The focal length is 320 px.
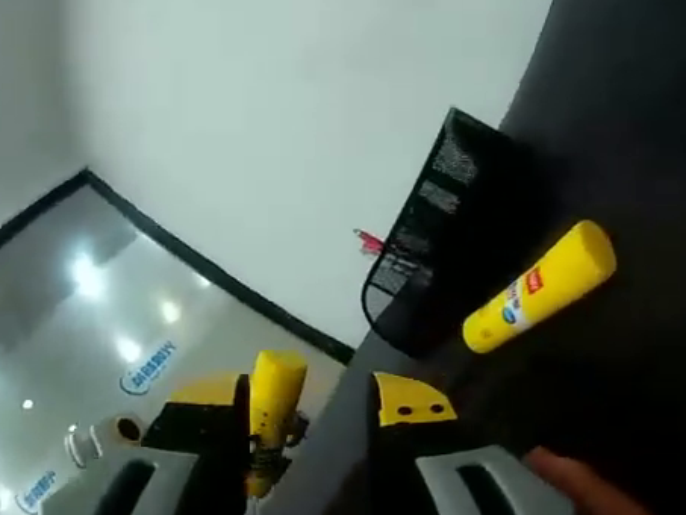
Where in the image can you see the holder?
[438, 229]

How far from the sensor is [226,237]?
102.2 cm

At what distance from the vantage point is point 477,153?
0.881 ft

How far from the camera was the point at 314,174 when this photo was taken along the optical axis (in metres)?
0.734

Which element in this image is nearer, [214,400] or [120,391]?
[214,400]

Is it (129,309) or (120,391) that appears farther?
(129,309)

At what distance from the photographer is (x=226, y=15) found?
21.37 inches

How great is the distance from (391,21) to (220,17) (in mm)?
407

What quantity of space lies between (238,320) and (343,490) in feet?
2.923

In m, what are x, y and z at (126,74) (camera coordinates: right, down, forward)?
(-0.710, -0.595, 0.753)

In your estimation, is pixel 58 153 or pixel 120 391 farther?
pixel 58 153

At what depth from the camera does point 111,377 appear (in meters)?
0.793

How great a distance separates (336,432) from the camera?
523 millimetres

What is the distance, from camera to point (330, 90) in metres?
0.588

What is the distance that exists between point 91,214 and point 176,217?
0.534 m

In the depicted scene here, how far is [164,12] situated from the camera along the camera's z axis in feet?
1.879

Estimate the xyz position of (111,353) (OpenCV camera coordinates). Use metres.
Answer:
(-0.765, 0.349, 0.842)

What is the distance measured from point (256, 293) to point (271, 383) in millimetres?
1012
